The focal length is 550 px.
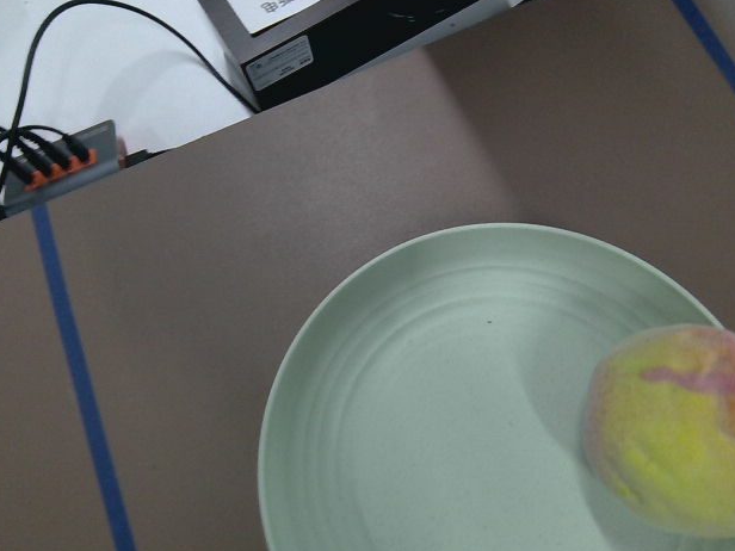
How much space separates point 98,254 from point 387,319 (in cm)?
17.4

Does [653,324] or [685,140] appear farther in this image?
[685,140]

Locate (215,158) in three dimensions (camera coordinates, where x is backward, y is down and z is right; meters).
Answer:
(-0.330, -0.070, -0.091)

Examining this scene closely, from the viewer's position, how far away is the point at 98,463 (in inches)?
11.26

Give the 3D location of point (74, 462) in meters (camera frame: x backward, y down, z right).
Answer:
(-0.287, 0.098, -0.153)

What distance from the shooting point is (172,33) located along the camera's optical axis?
463 millimetres

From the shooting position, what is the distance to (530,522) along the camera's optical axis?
0.254 meters

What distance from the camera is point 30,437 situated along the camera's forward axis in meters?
0.293

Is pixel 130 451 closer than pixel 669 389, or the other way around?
pixel 669 389

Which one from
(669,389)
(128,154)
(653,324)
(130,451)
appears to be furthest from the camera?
(128,154)

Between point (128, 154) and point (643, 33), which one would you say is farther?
point (128, 154)

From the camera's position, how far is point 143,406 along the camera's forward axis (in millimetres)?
292

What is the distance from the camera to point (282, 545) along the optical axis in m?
0.241

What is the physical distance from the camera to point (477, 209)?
1.001 ft

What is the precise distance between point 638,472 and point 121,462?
24.4 cm

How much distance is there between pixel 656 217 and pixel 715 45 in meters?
0.117

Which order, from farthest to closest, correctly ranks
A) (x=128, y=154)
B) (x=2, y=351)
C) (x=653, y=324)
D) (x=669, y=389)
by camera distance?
(x=128, y=154)
(x=2, y=351)
(x=653, y=324)
(x=669, y=389)

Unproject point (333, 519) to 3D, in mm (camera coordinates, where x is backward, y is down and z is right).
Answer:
(-256, 113, -16)

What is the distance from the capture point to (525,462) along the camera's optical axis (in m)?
0.262

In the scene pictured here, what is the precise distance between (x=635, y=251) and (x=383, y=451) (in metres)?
0.168

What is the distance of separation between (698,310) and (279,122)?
0.803 feet

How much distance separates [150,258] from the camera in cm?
31.5

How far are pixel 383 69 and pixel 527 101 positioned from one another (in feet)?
0.290
